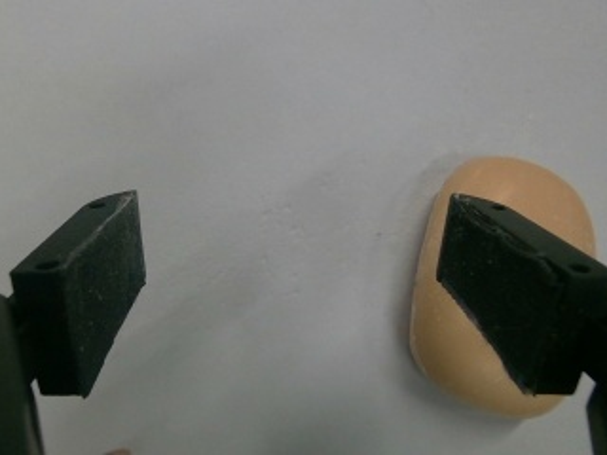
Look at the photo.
For this image, determine the depth of the point at (509, 160). (in centimetres) Return JSON.
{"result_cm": 16.6}
Can you tell how far the point at (344, 162) is from the camera (centimetres)? Return JSON.
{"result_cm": 17.4}
Depth of the point at (8, 213) from the viewer (centimetres)? Return JSON.
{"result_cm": 14.6}
Give me the depth of the point at (97, 340). (in centimetres) Return JSON.
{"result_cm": 7.9}
Please tell me whether the point at (272, 359) or the point at (179, 95) is farther from the camera. Return JSON.
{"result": "point at (179, 95)"}
What's the camera depth reading for the point at (420, 410) (centimetres)? Return JSON.
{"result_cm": 15.0}
